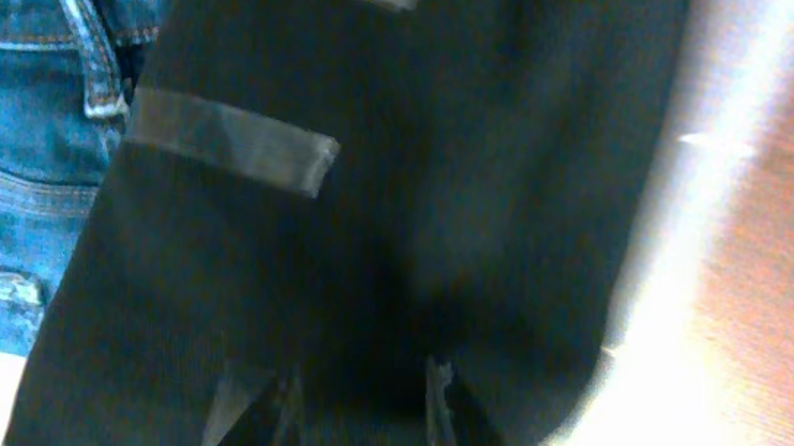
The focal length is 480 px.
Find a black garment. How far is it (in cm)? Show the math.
Location: (484, 95)
Endpoints: (102, 187), (628, 229)
Size in pixels = √((628 − 102)² + (229 − 187)²) = 528 px
Physical size ≈ 12.4 cm
Depth = focal length × physical size / size in pixels = 480 × 12.4 / 528 = 11.3 cm
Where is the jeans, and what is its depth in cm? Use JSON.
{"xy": [16, 34], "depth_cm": 14.4}
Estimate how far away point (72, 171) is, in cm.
15.0
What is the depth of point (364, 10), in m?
0.10
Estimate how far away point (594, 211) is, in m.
0.11
